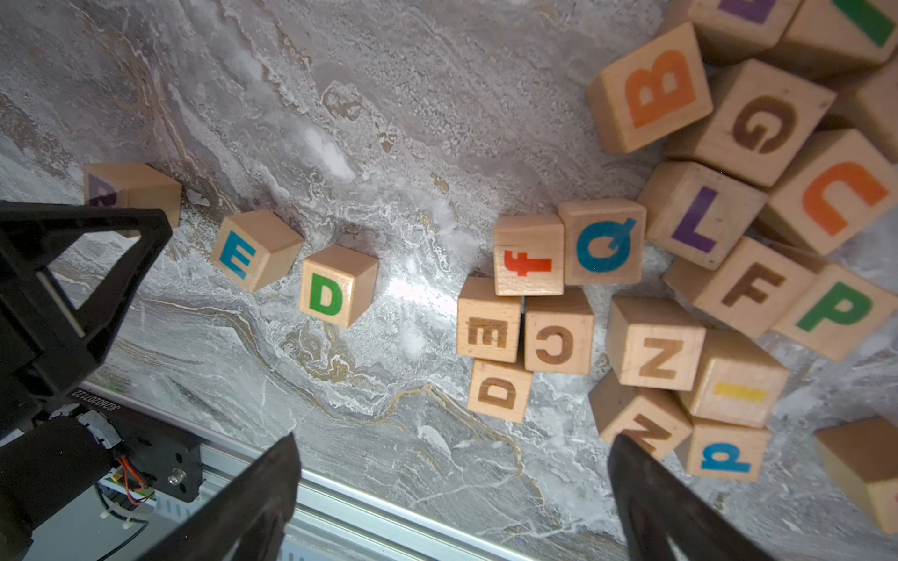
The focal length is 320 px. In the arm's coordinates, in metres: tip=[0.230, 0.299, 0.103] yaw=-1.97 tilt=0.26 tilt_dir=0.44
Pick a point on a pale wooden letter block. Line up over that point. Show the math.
Pale wooden letter block: at (647, 96)
Where the gripper would land: (476, 347)
Offset right in the picture ≈ 0.057 m
Offset up in the picture ≈ 0.101 m
Picture right, in the arm's axes = (cos(yaw), sin(yaw)) = (cos(-1.97), sin(-1.97)) = (-0.389, -0.921)
Picture up, in the arm's axes = (-sin(yaw), cos(yaw)) = (0.921, -0.389)
Move = offset right × picture right + offset up × picture up = 0.057 × (-0.389, -0.921) + 0.101 × (0.921, -0.389) = (0.071, -0.092) m
New position = tip + move = (0.230, 0.299) + (0.071, -0.092) = (0.301, 0.207) m
Length of the move = √(0.071² + (-0.092)²) = 0.116 m
Already lined up (within 0.02 m)? 0.116 ≥ 0.02, so no
